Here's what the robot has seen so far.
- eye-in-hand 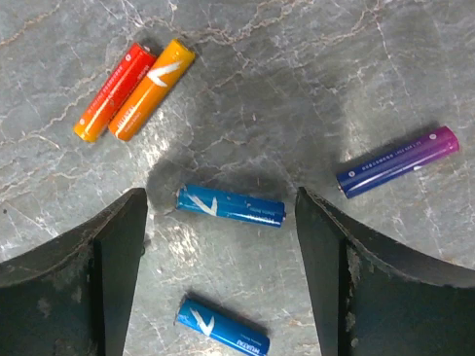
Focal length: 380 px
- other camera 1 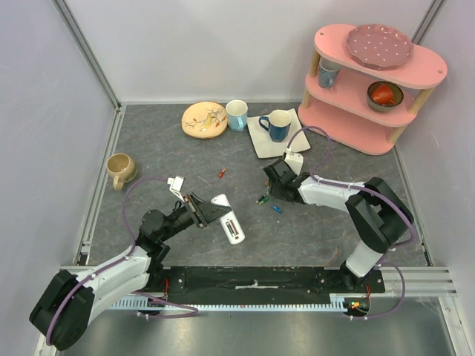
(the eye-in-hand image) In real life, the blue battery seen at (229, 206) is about 4.2 cm long.
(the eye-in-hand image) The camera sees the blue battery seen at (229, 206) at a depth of 14.7 cm.
